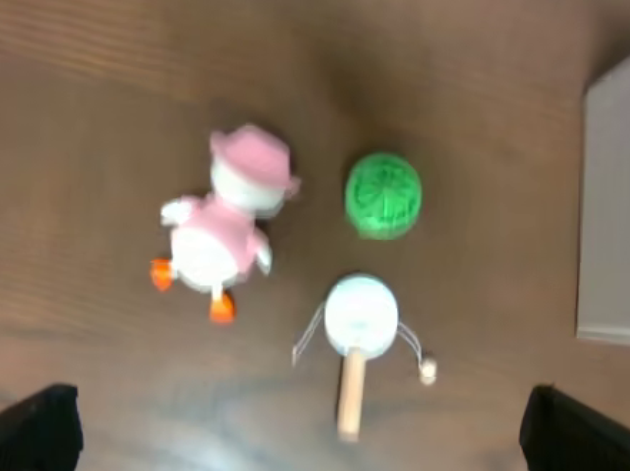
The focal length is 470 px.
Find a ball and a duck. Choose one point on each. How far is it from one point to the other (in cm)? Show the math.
Ball: pixel (385, 191), depth ~ 30.6 cm
Duck: pixel (223, 231), depth ~ 28.5 cm
Gap across the image ~ 10.6 cm
Depth gap = 30.6 - 28.5 = 2.1 cm
Total distance = sqrt(gap across the image**2 + depth gap**2) = sqrt(10.6**2 + 2.1**2) = 10.8 cm
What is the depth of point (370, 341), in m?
0.310
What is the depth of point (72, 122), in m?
0.337
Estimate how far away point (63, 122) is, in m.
0.337
